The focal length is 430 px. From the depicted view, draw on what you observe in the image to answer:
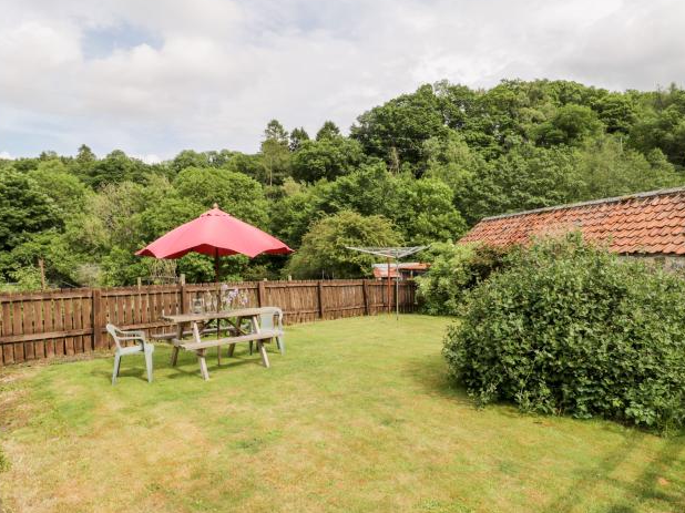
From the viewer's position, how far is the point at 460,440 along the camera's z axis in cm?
430

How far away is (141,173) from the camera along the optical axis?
46.4 m

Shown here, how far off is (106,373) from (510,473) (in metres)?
6.34

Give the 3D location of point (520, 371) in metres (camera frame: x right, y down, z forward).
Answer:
(2.09, 1.35, 5.04)

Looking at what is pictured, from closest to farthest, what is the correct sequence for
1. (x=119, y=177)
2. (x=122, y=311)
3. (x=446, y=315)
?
(x=122, y=311) → (x=446, y=315) → (x=119, y=177)

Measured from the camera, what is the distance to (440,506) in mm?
3147

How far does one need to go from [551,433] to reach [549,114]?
150 feet

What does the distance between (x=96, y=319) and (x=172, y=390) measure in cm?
393

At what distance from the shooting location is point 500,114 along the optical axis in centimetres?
4439

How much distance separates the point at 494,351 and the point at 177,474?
3710mm

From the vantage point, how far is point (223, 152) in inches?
2332

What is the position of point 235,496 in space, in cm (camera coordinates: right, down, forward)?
(-83, 186, 331)

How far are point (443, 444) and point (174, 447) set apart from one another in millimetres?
2651

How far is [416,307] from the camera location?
53.1 feet

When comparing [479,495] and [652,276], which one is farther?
[652,276]

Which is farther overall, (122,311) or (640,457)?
(122,311)

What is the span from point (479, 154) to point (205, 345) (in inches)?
1425

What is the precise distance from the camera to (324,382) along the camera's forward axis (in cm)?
632

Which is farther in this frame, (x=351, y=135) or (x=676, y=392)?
(x=351, y=135)

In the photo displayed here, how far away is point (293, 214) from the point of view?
3432 cm

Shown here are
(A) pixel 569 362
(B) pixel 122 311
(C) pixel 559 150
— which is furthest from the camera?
(C) pixel 559 150

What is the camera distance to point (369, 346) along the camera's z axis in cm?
905

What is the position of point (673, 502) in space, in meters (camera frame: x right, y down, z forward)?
(2.47, 1.83, 3.20)
